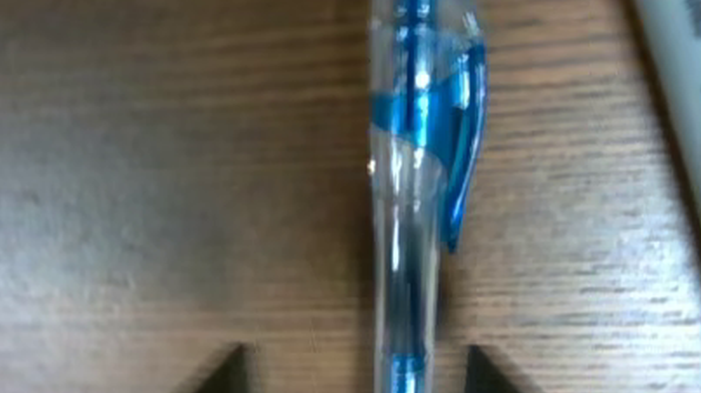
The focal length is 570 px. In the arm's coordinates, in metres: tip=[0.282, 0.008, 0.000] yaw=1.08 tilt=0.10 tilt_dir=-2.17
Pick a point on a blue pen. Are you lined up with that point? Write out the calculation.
Blue pen: at (425, 32)
Where the gripper would land: (362, 349)
Offset right in the picture ≈ 0.008 m
Offset up in the picture ≈ 0.055 m
Picture right, in the arm's axes = (cos(yaw), sin(yaw)) = (cos(1.08), sin(1.08)) = (0.471, 0.882)
Picture up, in the arm's axes = (-sin(yaw), cos(yaw)) = (-0.882, 0.471)
Move = offset right × picture right + offset up × picture up = 0.008 × (0.471, 0.882) + 0.055 × (-0.882, 0.471) = (-0.045, 0.033) m
New position = tip + move = (0.282, 0.008) + (-0.045, 0.033) = (0.237, 0.041) m
Distance to move = √((-0.045)² + 0.033²) = 0.056 m
Lined up (within 0.02 m)? 0.056 ≥ 0.02, so no
